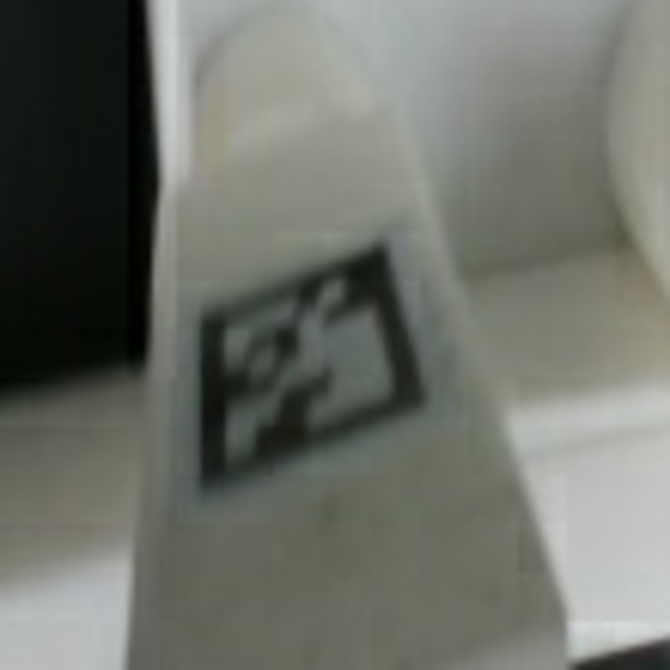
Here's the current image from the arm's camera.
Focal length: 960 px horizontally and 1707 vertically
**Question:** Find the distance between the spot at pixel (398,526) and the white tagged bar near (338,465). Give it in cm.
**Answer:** 0.7

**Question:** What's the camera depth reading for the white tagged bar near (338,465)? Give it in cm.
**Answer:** 8.4

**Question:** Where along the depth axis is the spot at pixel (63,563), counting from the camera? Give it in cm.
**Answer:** 13.3

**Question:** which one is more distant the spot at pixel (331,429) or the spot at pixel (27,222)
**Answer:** spot at pixel (27,222)

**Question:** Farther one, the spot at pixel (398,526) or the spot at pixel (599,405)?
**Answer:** spot at pixel (599,405)

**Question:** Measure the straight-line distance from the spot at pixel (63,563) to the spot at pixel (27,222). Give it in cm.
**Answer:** 3.4

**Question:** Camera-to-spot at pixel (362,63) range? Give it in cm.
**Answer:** 14.8

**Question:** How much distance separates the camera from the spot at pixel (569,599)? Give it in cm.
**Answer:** 14.5

